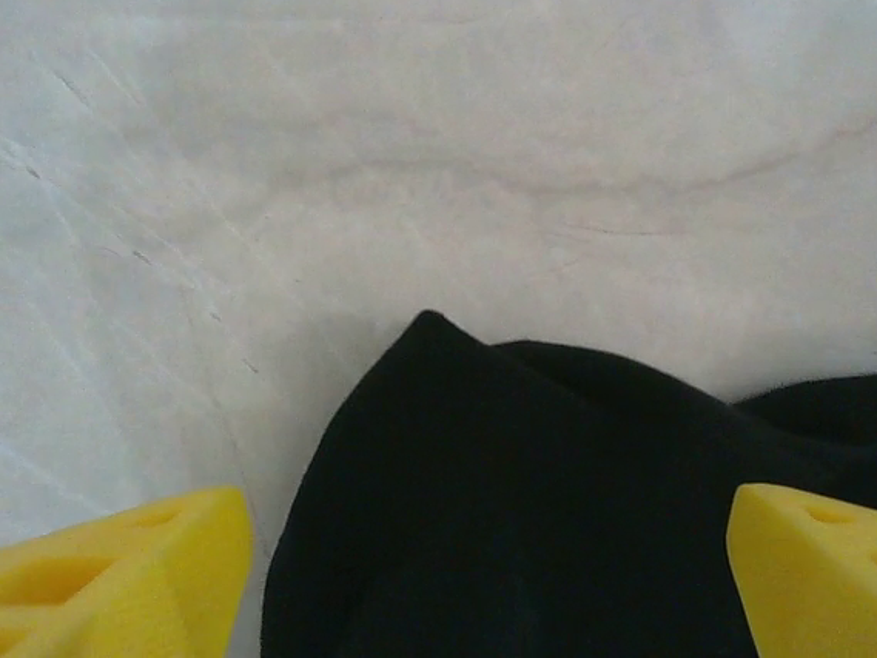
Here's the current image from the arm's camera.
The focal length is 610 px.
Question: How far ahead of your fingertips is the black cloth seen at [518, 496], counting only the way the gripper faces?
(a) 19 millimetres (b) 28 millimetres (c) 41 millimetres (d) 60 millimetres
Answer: c

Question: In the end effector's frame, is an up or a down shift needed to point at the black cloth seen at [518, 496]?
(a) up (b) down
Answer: b

